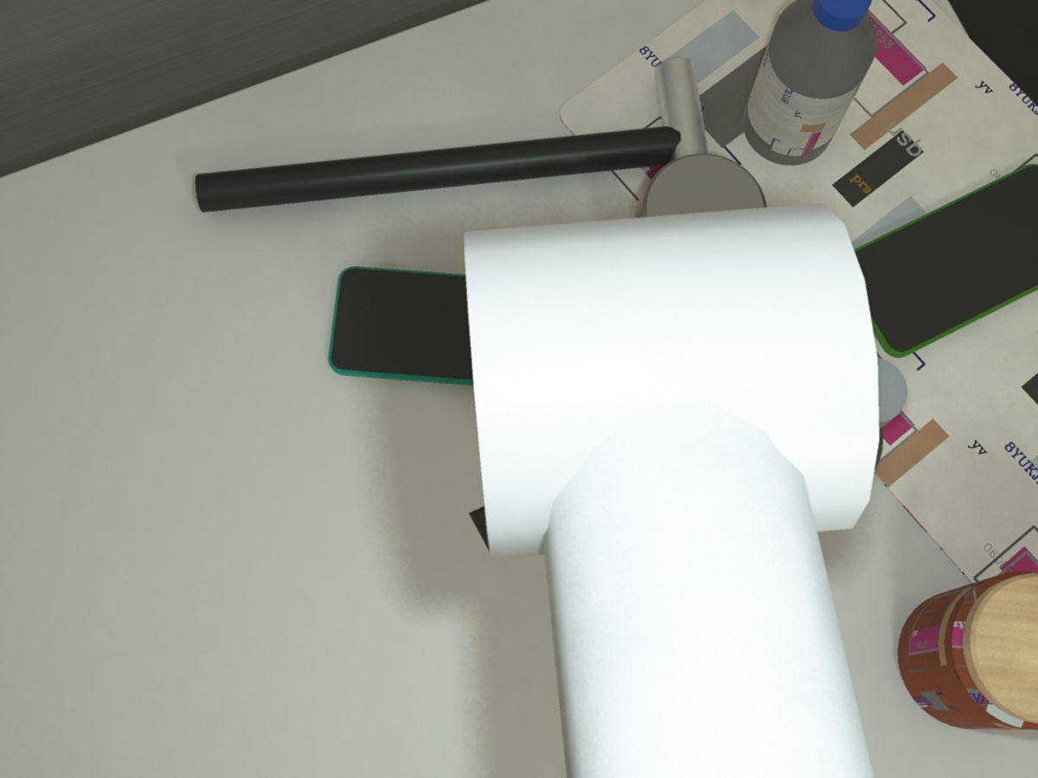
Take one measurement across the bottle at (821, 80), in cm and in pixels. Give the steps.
Physical span ~ 5.9 cm
Edges: (762, 59), (856, 93)
Span in the image = sqrt((856 - 762)**2 + (93 - 59)**2) = 100 px
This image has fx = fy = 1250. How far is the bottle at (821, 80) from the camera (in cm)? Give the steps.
Distance = focal length * physical span / span in the image = 1250 * 5.9 / 100 = 73.8 cm
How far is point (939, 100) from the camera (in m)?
0.839
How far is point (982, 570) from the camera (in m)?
0.757
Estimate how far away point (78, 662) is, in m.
0.748
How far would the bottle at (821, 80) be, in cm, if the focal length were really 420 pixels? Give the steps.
Distance = focal length * physical span / span in the image = 420 * 5.9 / 100 = 24.8 cm
